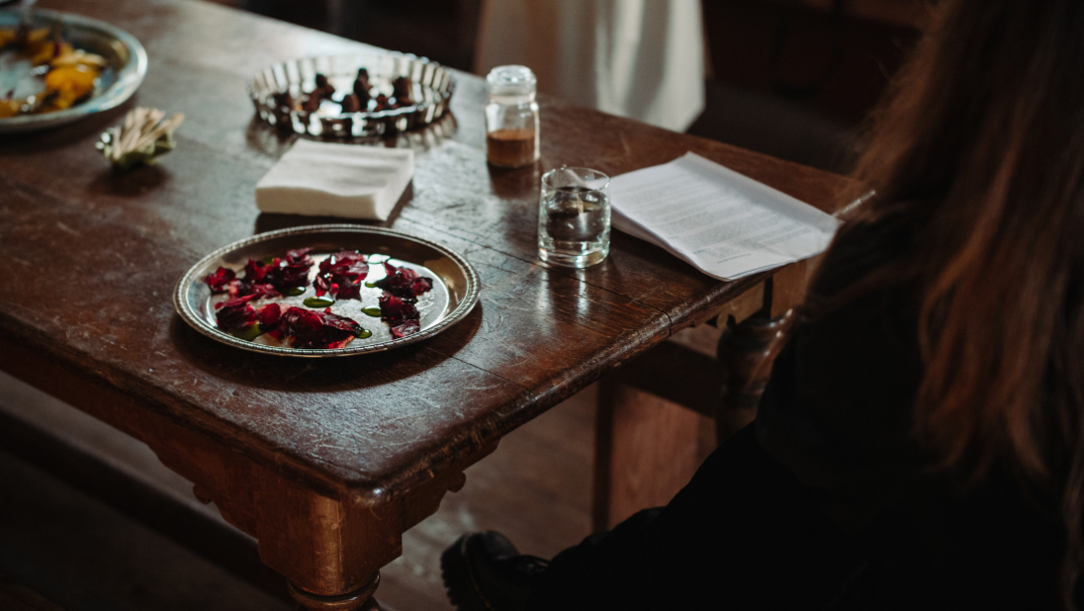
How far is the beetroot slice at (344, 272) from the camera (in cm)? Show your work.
Edges: (316, 275), (366, 275)
Real span ≈ 5.3 cm
Span in pixels = 366 - 316 = 50 px
Focal length ≈ 960 px
Depth = focal length · real span / span in pixels = 960 · 5.3 / 50 = 101.8 cm
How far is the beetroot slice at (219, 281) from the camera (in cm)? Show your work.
Edges: (209, 288), (233, 271)
Real span ≈ 3.1 cm
Span in pixels = √((233 - 209)² + (288 - 271)²) = 29 px
Depth = focal length · real span / span in pixels = 960 · 3.1 / 29 = 102.6 cm
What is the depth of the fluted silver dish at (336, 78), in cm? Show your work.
Edges: (247, 90), (454, 90)
Real span ≈ 33.3 cm
Span in pixels = 454 - 247 = 207 px
Depth = focal length · real span / span in pixels = 960 · 33.3 / 207 = 154.4 cm
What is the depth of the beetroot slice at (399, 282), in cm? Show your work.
Edges: (382, 263), (432, 286)
Real span ≈ 5.7 cm
Span in pixels = √((432 - 382)² + (286 - 263)²) = 55 px
Depth = focal length · real span / span in pixels = 960 · 5.7 / 55 = 99.5 cm
